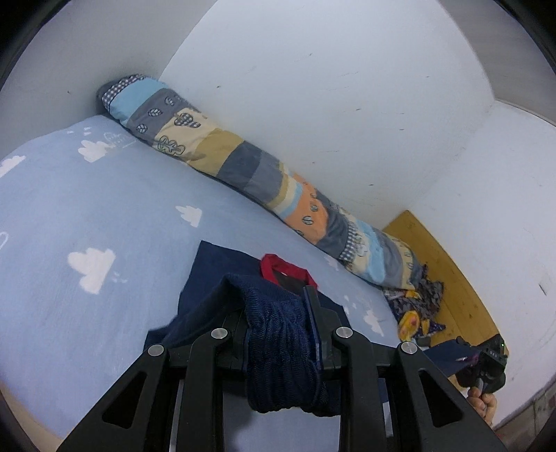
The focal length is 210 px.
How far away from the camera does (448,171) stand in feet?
4.027

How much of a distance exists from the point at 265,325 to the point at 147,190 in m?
0.477

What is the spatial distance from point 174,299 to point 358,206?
139.0 centimetres

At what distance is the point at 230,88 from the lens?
3.016 ft

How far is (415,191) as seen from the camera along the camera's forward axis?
4.543ft

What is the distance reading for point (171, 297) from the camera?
0.298 metres

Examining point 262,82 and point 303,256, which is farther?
point 262,82

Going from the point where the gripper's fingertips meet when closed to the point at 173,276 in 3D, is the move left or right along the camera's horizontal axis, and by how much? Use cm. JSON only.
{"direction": "left", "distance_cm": 18.3}

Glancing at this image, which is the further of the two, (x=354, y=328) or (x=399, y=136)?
(x=399, y=136)

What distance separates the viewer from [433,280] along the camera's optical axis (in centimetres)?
103.6

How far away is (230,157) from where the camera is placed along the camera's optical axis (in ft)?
2.270

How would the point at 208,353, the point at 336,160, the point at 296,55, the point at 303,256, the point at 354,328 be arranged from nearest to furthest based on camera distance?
the point at 208,353 < the point at 354,328 < the point at 303,256 < the point at 296,55 < the point at 336,160

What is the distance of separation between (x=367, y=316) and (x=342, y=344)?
2.317ft

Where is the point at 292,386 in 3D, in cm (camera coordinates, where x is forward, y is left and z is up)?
(6.6, -0.4, -5.6)

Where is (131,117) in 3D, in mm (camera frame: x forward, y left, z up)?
(523, 517, 414)

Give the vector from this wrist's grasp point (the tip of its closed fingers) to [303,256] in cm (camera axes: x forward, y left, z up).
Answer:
(55.8, -7.2, -2.9)

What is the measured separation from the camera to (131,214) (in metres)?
0.344

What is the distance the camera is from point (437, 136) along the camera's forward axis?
3.664 ft

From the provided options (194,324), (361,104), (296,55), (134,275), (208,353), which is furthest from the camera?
(361,104)

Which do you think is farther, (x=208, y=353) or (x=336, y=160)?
(x=336, y=160)

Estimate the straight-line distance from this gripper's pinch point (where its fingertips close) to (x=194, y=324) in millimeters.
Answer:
56

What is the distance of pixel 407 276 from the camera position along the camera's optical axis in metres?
0.961

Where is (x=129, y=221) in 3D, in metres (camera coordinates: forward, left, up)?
(0.333, 0.286, 0.030)

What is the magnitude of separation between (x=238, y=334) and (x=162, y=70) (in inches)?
49.56

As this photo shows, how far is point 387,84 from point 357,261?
1.066 metres

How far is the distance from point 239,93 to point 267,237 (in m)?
0.853

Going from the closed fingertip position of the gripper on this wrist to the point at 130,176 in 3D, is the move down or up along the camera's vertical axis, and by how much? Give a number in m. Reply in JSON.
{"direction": "up", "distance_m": 0.179}
